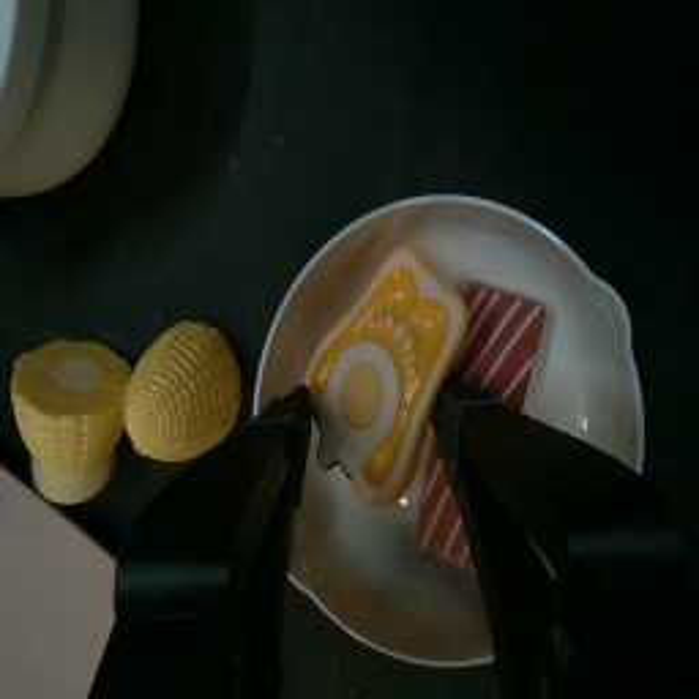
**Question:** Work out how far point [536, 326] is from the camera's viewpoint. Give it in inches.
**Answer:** The depth is 5.2 in.

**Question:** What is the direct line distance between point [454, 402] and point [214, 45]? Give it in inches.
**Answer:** Close to 4.9 in.

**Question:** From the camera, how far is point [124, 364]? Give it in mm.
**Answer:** It's 178 mm away.

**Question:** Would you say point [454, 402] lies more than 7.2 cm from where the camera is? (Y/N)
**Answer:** Y

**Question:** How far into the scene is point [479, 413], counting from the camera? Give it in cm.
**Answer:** Around 11.2 cm.

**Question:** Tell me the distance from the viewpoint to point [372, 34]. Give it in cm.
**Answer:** About 14.2 cm from the camera.

